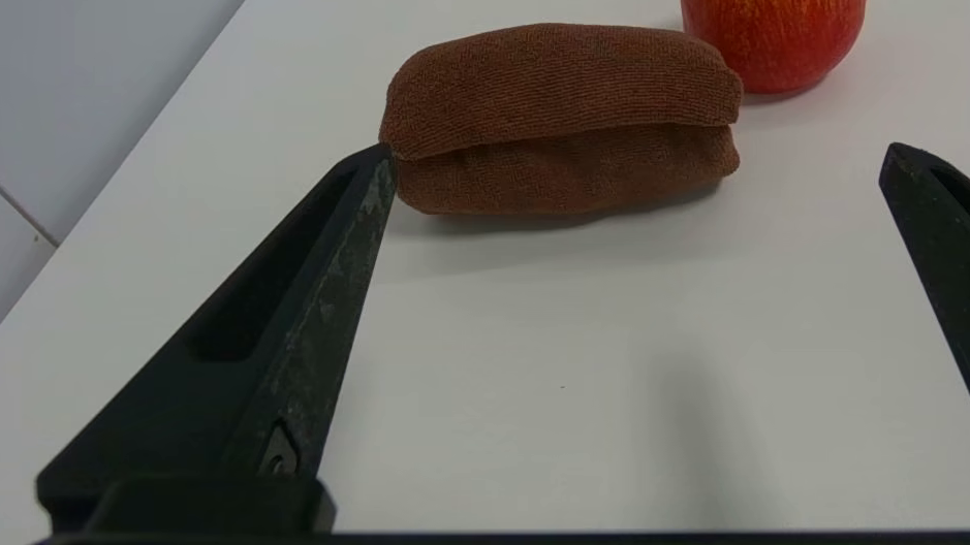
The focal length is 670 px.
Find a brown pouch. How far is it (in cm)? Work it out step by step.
Location: (554, 118)
Opposite edges: (383, 119), (734, 119)
Span in the image = 734 − 383 = 351 px
Real span ≈ 11.7 cm
Depth = focal length × real span / span in the image = 670 × 11.7 / 351 = 22.3 cm
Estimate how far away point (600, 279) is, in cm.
23.5
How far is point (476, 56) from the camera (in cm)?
22.7
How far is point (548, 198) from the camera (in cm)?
23.9
